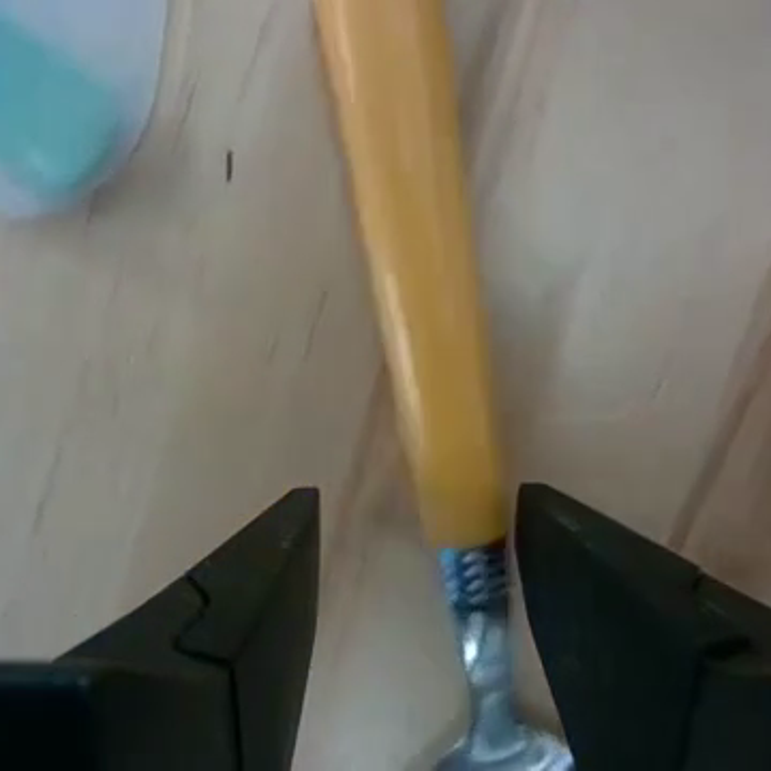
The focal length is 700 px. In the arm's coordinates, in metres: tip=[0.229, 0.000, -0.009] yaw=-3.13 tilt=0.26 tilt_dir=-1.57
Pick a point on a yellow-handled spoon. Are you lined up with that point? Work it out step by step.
Yellow-handled spoon: pixel (414, 279)
Where the gripper would land: (420, 511)
Offset right in the picture ≈ -0.002 m
Offset up in the picture ≈ 0.037 m
Picture right, in the arm's axes = (cos(yaw), sin(yaw)) = (cos(-3.13), sin(-3.13)) = (-1.000, -0.012)
Picture up, in the arm's axes = (-sin(yaw), cos(yaw)) = (0.012, -1.000)
Move = offset right × picture right + offset up × picture up = -0.002 × (-1.000, -0.012) + 0.037 × (0.012, -1.000) = (0.002, -0.037) m
New position = tip + move = (0.229, 0.000) + (0.002, -0.037) = (0.231, -0.037) m
Length of the move = √(0.002² + (-0.037)²) = 0.037 m
Lined up (within 0.02 m)? 0.037 ≥ 0.02, so no
